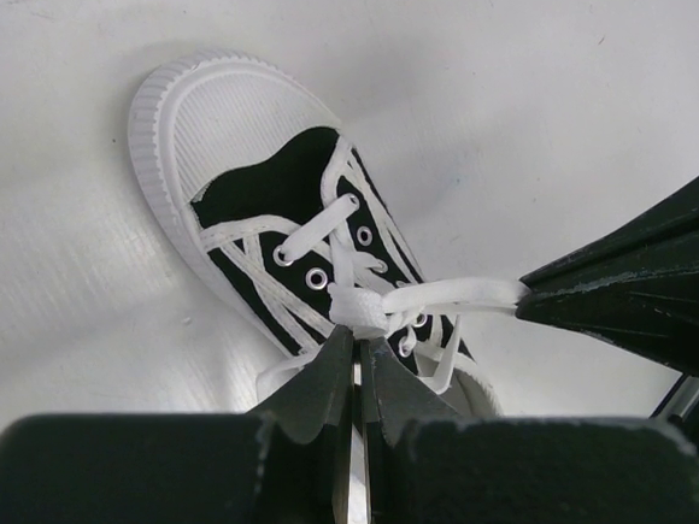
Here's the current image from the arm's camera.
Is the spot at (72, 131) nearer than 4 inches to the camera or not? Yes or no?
No
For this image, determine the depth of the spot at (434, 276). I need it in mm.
294 millimetres
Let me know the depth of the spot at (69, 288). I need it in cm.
19.1 centimetres
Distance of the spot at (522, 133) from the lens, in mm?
335 millimetres
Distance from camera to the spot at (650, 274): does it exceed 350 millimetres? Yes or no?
No
